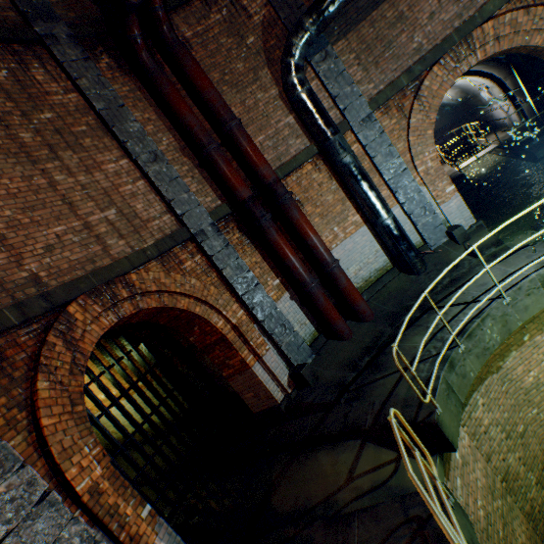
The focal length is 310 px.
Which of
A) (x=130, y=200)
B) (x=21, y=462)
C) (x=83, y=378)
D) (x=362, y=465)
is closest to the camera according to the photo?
(x=21, y=462)

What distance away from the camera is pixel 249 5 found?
8.61 m

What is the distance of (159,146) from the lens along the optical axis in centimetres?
762

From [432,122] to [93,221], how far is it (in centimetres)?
883

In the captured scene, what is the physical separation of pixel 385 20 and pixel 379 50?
2.16ft

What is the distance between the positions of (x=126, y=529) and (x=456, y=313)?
671 cm

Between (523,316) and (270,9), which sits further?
(270,9)

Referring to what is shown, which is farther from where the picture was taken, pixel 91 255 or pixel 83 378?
pixel 91 255

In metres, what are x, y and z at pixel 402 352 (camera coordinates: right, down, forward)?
(2.77, 1.72, 6.54)

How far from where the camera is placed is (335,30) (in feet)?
28.3

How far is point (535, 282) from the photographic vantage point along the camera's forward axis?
600 cm

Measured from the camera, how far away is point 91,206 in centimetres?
617

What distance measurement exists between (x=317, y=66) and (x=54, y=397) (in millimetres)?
9352

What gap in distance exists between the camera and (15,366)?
395 cm

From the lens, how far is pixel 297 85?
8248mm

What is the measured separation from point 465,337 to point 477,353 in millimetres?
429

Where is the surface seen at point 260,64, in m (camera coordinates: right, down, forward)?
(-0.31, -5.60, 8.73)

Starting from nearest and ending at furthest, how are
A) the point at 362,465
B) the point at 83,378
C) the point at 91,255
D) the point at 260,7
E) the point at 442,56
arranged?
1. the point at 83,378
2. the point at 362,465
3. the point at 91,255
4. the point at 442,56
5. the point at 260,7

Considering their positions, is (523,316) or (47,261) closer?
(47,261)

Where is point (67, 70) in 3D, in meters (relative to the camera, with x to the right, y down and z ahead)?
(-4.26, -4.19, 6.79)

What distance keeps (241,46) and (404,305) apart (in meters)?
8.11

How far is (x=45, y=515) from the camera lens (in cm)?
312

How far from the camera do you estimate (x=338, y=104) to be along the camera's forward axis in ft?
28.6
